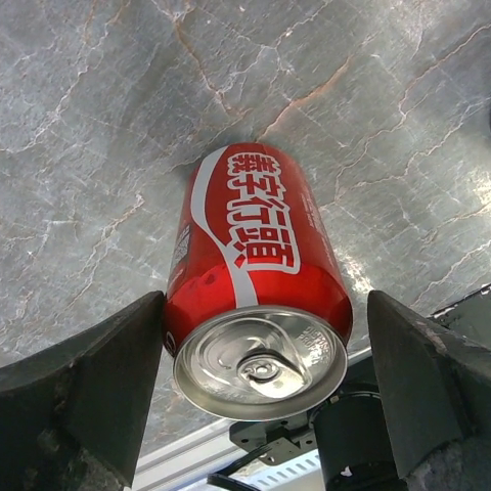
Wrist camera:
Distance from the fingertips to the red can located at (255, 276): 0.033 meters.
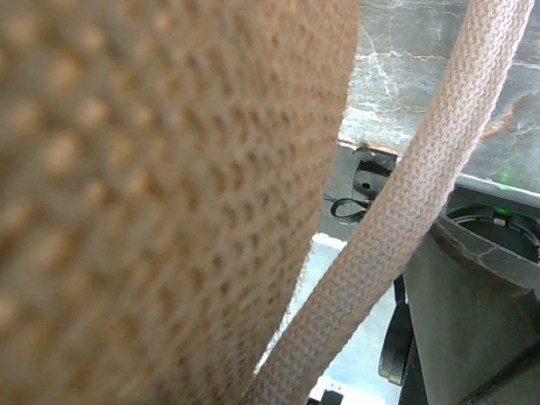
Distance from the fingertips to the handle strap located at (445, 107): 0.064 meters.
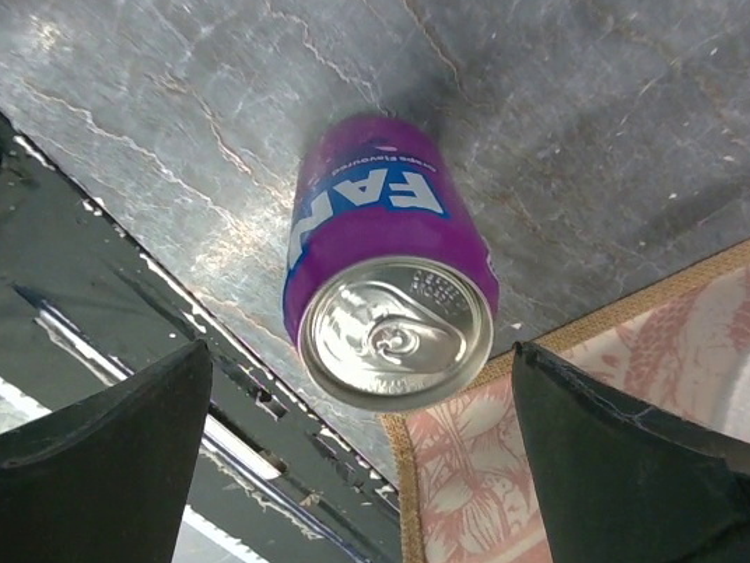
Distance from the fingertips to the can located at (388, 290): 0.022 meters.
